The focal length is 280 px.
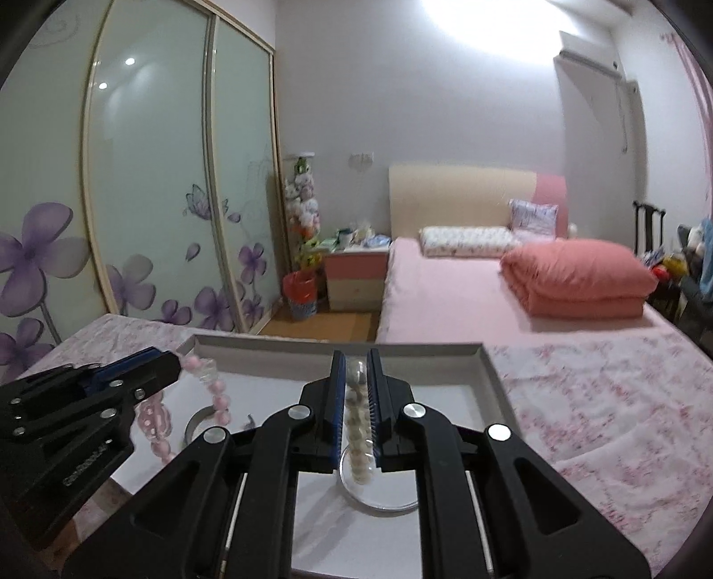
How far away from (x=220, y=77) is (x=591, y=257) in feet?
7.051

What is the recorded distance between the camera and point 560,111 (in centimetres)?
144.2

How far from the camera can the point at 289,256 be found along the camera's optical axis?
2263 millimetres

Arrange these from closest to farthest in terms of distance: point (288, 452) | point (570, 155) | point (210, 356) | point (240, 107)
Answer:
point (288, 452) < point (210, 356) < point (240, 107) < point (570, 155)

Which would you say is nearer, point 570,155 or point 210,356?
point 210,356

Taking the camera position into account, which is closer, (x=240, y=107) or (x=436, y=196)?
(x=240, y=107)

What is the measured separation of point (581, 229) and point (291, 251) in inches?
99.76

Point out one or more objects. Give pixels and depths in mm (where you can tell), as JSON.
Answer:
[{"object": "tray", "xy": [495, 379], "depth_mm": 201}, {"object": "silver bangle", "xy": [383, 508]}, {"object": "pink bracelet", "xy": [219, 397]}, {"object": "cream pearl bracelet", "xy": [357, 419]}]

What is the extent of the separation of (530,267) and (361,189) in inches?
56.69

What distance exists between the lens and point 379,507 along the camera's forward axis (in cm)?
13.4

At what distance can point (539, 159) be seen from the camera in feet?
5.425

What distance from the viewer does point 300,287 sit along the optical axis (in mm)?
1897

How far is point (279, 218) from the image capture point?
6.948ft

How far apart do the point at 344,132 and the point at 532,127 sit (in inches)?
60.24

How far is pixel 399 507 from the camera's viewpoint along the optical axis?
0.436ft

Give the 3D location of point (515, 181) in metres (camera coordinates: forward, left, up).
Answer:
(1.712, -1.206, 0.815)

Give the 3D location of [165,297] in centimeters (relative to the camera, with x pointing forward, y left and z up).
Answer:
(102.8, 86.4, -3.6)

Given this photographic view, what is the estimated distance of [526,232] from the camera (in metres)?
1.673
